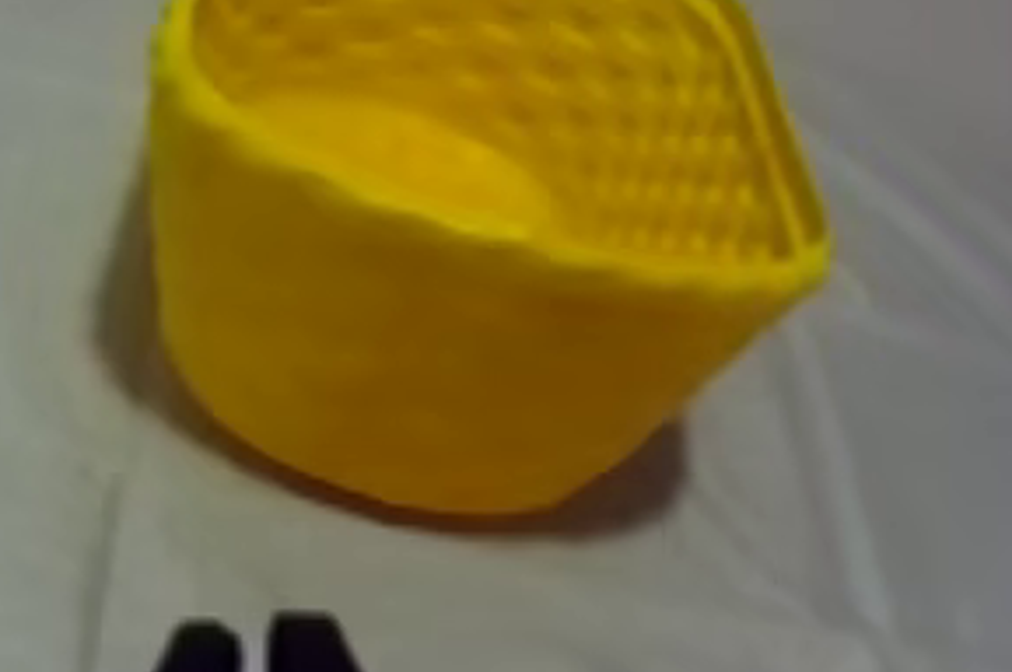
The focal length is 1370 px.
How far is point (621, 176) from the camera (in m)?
0.460
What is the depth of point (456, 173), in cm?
48.9
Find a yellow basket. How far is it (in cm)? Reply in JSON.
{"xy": [558, 176], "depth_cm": 48.9}
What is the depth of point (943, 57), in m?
0.665
